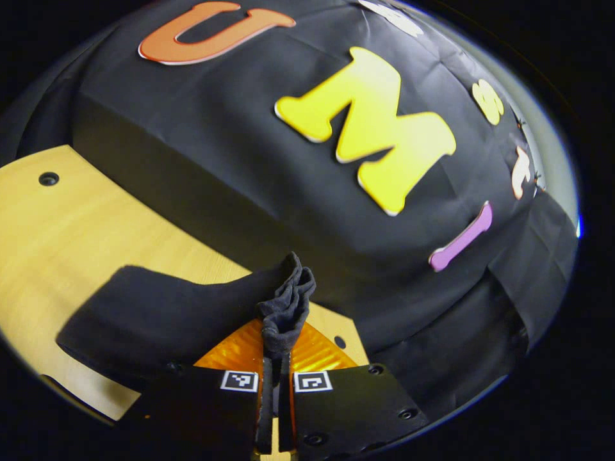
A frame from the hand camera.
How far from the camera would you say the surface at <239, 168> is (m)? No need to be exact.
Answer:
0.33
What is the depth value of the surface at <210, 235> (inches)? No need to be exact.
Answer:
15
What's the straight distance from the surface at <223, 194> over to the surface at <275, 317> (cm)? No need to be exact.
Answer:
31
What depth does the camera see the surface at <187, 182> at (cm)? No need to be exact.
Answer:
33
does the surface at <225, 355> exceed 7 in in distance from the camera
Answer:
Nope
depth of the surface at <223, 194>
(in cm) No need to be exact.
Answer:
35
